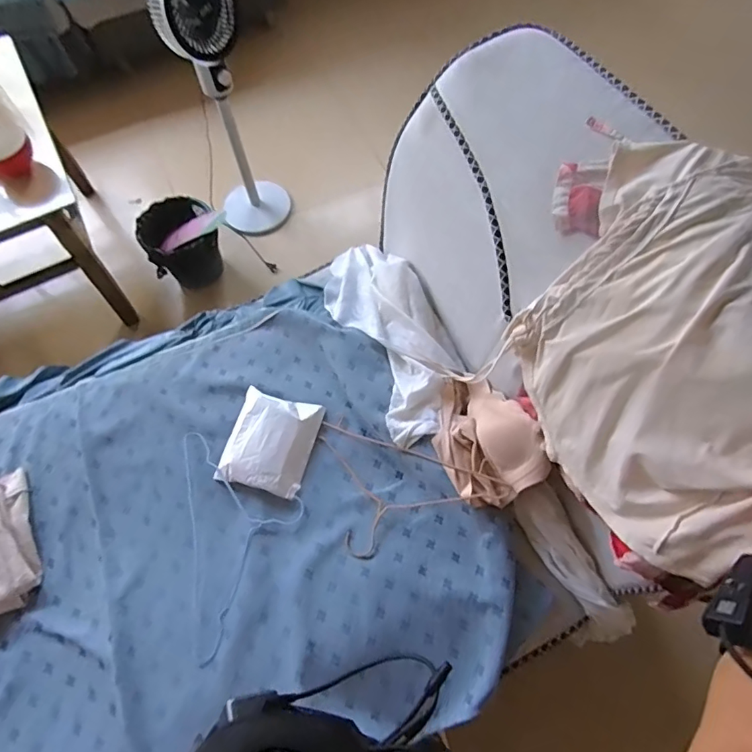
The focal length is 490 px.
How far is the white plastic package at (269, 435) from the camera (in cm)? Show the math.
Edges: (283, 399), (254, 488)
Real size ~ 18.3 cm
Size in the image = sqrt((283 - 254)**2 + (488 - 399)**2) = 94 px
Distance = focal length * real size / size in the image = 490 * 18.3 / 94 = 95.4 cm
